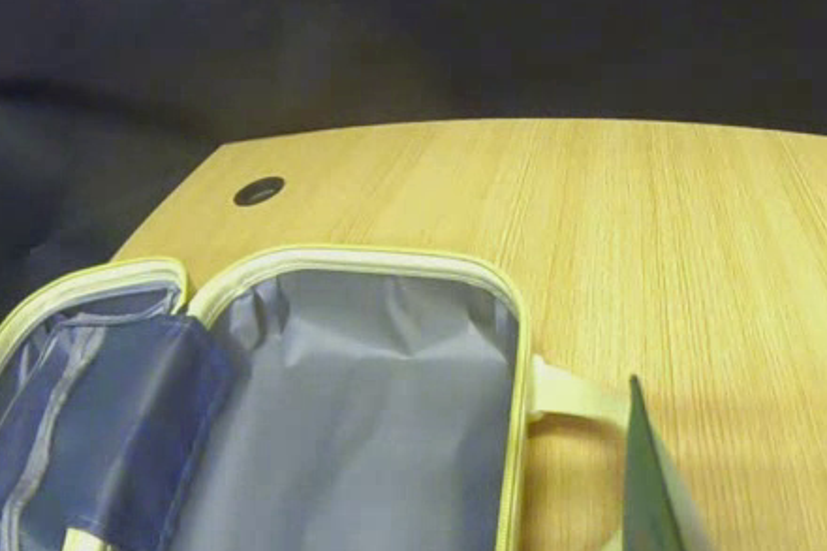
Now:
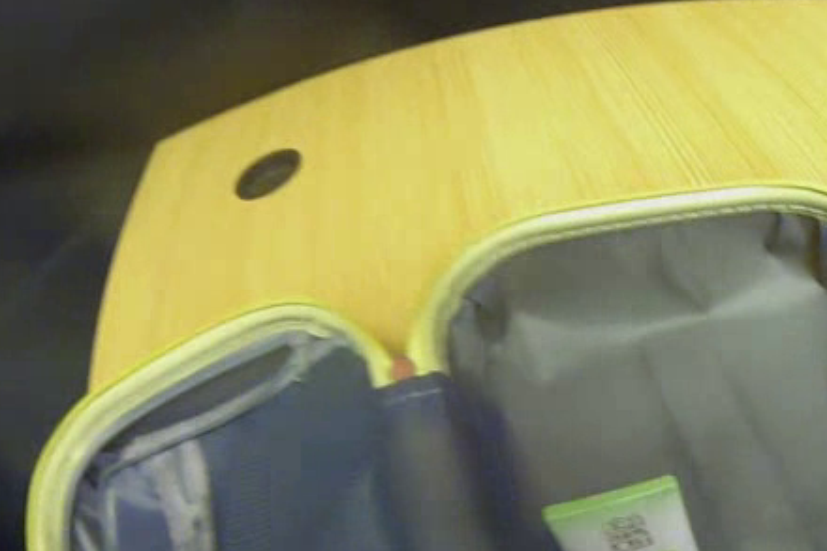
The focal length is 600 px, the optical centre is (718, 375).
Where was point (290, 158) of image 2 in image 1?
[277, 184]
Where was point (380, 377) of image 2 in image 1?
[173, 313]
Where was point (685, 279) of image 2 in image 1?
[400, 324]
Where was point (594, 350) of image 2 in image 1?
[327, 359]
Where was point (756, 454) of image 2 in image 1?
[365, 463]
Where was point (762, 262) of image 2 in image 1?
[462, 327]
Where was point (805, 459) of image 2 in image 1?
[394, 481]
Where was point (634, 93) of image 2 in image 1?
[517, 188]
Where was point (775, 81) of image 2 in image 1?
[641, 195]
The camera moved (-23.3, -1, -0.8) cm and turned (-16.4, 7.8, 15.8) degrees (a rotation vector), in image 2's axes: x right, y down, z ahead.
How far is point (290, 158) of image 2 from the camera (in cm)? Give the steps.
In image 1: (277, 184)
Lens distortion: too large to triangulate
Estimated depth: about 33.3 cm
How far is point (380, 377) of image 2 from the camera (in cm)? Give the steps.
In image 1: (173, 313)
Lens distortion: too large to triangulate
Estimated depth: about 20.0 cm
